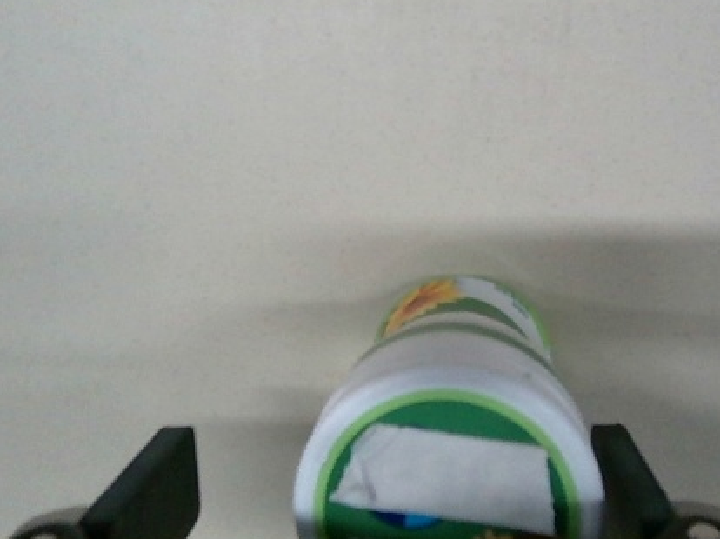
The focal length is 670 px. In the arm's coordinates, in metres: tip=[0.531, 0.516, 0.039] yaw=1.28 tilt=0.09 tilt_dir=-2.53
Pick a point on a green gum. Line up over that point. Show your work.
Green gum: at (449, 479)
Going straight down, the gripper lands at: (397, 430)
Error right in the image ≈ 0.015 m
Error up in the image ≈ 0.009 m, ignoring height (the point only appears below the landing spot because of the viewpoint)
Image right, in the arm's axes = (cos(yaw), sin(yaw)) = (cos(1.28), sin(1.28)) = (0.287, 0.958)
Image up, in the arm's axes = (-sin(yaw), cos(yaw)) = (-0.958, 0.287)
Move = error right · image right + error up · image up = 0.015 · (0.287, 0.958) + 0.009 · (-0.958, 0.287) = (-0.004, 0.017) m
New position = tip + move = (0.531, 0.516) + (-0.004, 0.017) = (0.527, 0.533) m
Length of the move = √((-0.004)² + 0.017²) = 0.017 m
Already lined up (within 0.02 m)? 0.017 < 0.02, so yes
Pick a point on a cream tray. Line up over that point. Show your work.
Cream tray: at (136, 131)
Going straight down, the gripper lands at: (397, 430)
Error right in the image ≈ -0.082 m
Error up in the image ≈ 0.072 m
Image right, in the arm's axes = (cos(yaw), sin(yaw)) = (cos(1.28), sin(1.28)) = (0.287, 0.958)
Image up, in the arm's axes = (-sin(yaw), cos(yaw)) = (-0.958, 0.287)
Move = error right · image right + error up · image up = -0.082 · (0.287, 0.958) + 0.072 · (-0.958, 0.287) = (-0.093, -0.058) m
New position = tip + move = (0.531, 0.516) + (-0.093, -0.058) = (0.438, 0.458) m
Length of the move = √((-0.093)² + (-0.058)²) = 0.110 m
Already lined up (within 0.02 m)? 0.110 ≥ 0.02, so no
